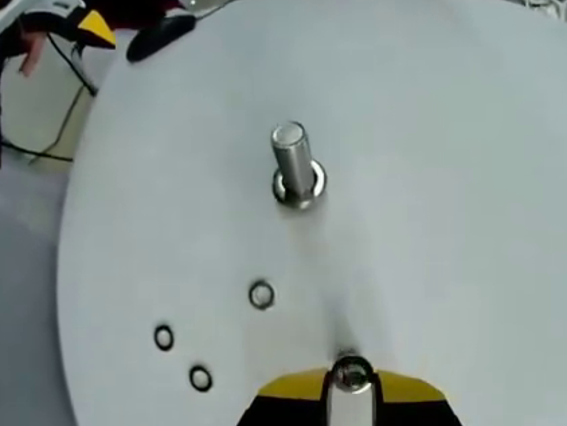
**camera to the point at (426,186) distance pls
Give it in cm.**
18.9 cm.

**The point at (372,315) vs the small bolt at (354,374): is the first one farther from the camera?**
Yes.

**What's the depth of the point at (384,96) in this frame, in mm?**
230 mm.

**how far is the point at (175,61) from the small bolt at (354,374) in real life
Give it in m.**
0.377 m.

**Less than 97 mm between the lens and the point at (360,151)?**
No.

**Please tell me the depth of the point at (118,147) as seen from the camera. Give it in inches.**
10.4 in.

